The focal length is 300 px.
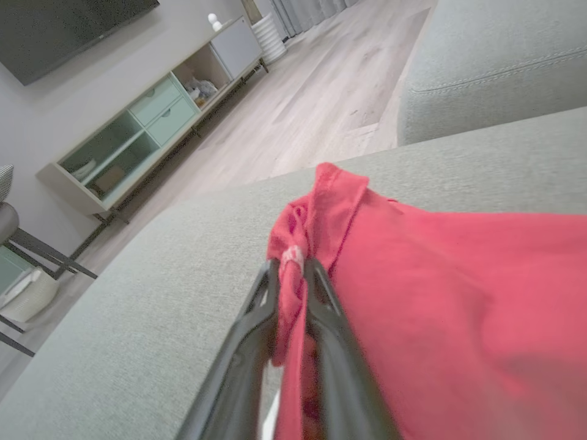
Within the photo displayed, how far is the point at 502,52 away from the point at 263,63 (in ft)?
9.487

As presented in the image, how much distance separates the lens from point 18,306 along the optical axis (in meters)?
1.538

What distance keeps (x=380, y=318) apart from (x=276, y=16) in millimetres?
4113

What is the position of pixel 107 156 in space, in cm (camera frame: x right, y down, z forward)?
(-116.0, -39.5, 188.4)

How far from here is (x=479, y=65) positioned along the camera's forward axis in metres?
0.376

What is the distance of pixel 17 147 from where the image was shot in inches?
66.78

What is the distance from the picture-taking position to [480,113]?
14.92 inches

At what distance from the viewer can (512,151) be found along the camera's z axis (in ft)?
0.659

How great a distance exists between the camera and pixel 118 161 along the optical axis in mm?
1930

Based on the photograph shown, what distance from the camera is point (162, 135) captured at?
2.001m

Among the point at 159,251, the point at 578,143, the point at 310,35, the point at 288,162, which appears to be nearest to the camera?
the point at 578,143

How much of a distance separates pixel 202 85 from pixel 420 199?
267.5 centimetres

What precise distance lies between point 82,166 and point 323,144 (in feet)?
4.852

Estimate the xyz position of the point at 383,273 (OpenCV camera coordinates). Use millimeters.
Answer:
(34, 20, 113)

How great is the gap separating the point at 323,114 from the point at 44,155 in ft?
5.517

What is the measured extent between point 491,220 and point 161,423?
0.214m

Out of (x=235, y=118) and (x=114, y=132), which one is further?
(x=235, y=118)

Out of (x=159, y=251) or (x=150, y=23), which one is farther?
(x=150, y=23)

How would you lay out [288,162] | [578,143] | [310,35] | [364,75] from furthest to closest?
[310,35]
[364,75]
[288,162]
[578,143]

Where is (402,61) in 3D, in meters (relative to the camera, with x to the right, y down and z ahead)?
(0.496, -0.720, 1.426)

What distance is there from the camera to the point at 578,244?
0.373 feet

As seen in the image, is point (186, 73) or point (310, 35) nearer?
point (186, 73)

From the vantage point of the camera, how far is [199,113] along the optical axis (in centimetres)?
223.2
